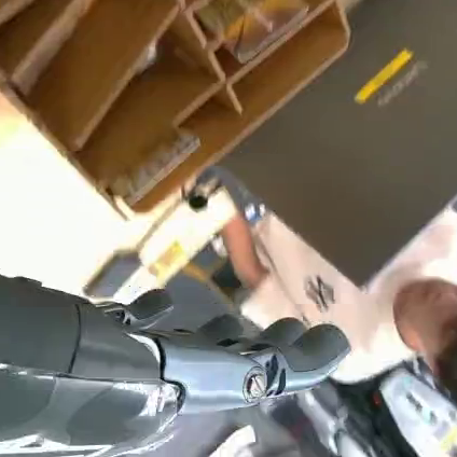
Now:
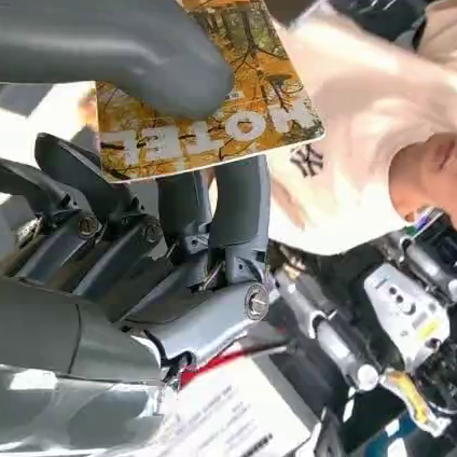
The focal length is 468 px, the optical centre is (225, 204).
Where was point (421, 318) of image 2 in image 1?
[443, 427]
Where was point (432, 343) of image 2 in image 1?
[456, 454]
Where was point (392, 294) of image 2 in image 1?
[412, 402]
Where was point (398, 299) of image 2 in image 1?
[418, 407]
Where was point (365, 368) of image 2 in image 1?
out of view
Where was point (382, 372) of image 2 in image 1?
out of view
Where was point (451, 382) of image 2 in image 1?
out of view
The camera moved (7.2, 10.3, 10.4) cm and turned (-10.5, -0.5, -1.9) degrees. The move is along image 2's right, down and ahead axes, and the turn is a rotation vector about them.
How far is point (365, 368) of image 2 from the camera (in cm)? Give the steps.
In image 1: out of view, so can't triangulate
Estimated depth ~ 179.6 cm
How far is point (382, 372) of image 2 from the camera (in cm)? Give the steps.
In image 1: out of view, so can't triangulate
Estimated depth ~ 184.7 cm
